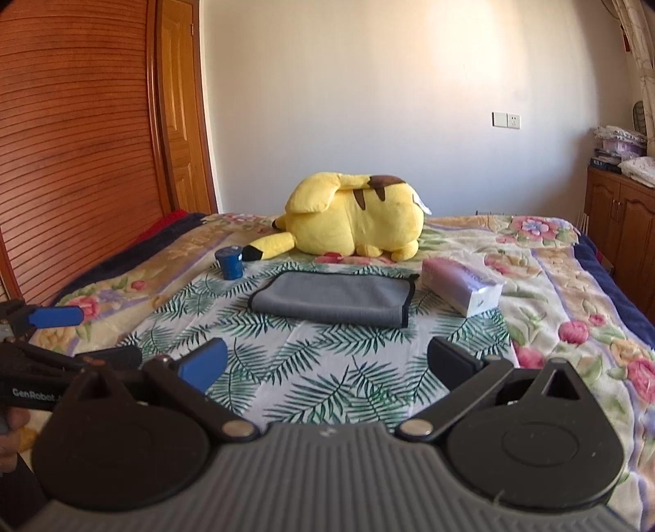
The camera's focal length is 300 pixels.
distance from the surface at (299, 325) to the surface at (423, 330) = 208 mm.
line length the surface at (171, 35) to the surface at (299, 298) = 1956 mm.
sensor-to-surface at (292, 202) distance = 775 mm.
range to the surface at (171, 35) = 1300 mm.
